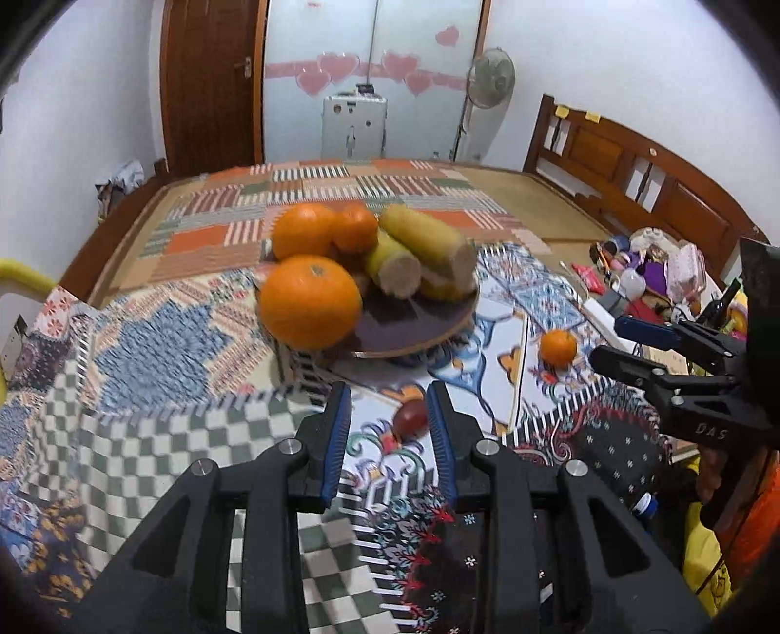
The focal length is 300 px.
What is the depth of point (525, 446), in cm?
17.1
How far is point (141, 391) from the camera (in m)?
0.167
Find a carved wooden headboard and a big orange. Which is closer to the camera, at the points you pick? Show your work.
Carved wooden headboard: at (618, 164), depth ≈ 93.3 cm
Big orange: at (310, 298), depth ≈ 16.3 cm
Depths: 16.3 < 93.3
Closer: big orange
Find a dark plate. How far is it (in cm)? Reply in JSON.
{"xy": [394, 326], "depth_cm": 23.2}
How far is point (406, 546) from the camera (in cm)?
12.4
